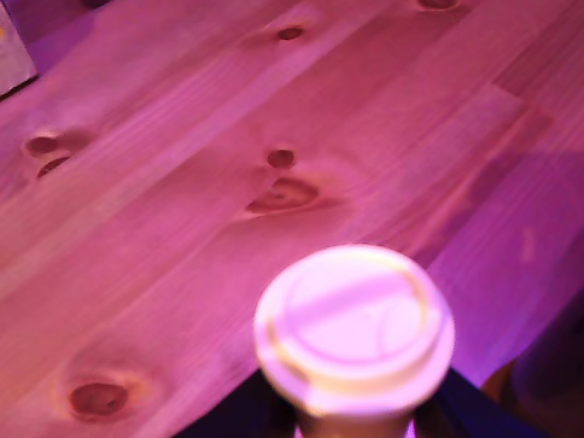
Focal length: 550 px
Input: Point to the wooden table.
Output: x=217, y=140
